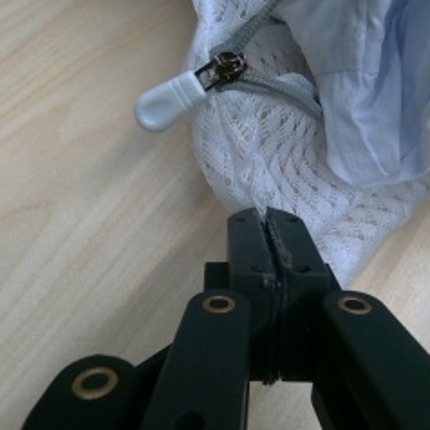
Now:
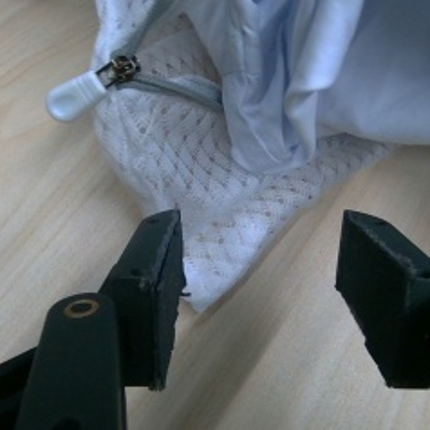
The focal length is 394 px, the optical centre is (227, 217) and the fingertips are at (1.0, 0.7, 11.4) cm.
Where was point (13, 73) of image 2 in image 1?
[72, 68]
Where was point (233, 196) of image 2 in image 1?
[321, 216]
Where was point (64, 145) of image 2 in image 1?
[127, 152]
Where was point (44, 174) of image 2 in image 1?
[107, 184]
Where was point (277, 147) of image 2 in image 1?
[391, 158]
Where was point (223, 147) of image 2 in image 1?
[310, 157]
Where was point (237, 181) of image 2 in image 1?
[324, 200]
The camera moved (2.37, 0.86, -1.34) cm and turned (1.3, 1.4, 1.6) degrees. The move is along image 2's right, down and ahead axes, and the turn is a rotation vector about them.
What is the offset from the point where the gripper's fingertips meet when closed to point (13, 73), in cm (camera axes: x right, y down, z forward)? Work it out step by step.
In image 1: (72, 68)
Lens distortion: small
Without the rotation = (72, 68) rotated by (-1.3, -1.4, -1.6) degrees = (58, 81)
Shift in x = 58 − 13 = 45 px
Pixels from centre = 58 − 227 = -169 px
Depth = (focal length × move right − pixels from centre × move ahead) ÷ shift = (394 × 2.37 − (-169) × (-1.34)) ÷ 45 = (933.78 − 226.46) ÷ 45 = 707.32 ÷ 45 = 15.7 cm
Right of the camera = (x − centre x) × depth ÷ focal length = (13 − 227) × 15.7 ÷ 394 = -8.5 cm
Down from the camera = (y − centre y) × depth ÷ focal length = (73 − 217) × 15.7 ÷ 394 = -5.7 cm
From the fingertips = (right, down, depth) − fingertips = (-8.5, -5.7, 15.7) − (1.0, 0.7, 11.4) = (-9.5, -6.4, 4.3) cm
Would the fingertips close on that exact spot? no
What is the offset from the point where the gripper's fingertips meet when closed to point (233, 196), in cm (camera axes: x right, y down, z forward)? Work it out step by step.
In image 1: (321, 216)
Lens distortion: small
Without the rotation = (321, 216) rotated by (-1.3, -1.4, -1.6) degrees = (311, 222)
Shift in x = 311 − 233 = 78 px
Pixels from centre = 311 − 227 = 84 px
Depth = (focal length × move right − pixels from centre × move ahead) ÷ shift = (394 × 2.37 − 84 × (-1.34)) ÷ 78 = (933.78 − (-112.56)) ÷ 78 = 1046.34 ÷ 78 = 13.4 cm
Right of the camera = (x − centre x) × depth ÷ focal length = (233 − 227) × 13.4 ÷ 394 = 0.2 cm
Down from the camera = (y − centre y) × depth ÷ focal length = (196 − 217) × 13.4 ÷ 394 = -0.7 cm
From the fingertips = (right, down, depth) − fingertips = (0.2, -0.7, 13.4) − (1.0, 0.7, 11.4) = (-0.8, -1.4, 2.0) cm
Would the fingertips close on that exact spot? no
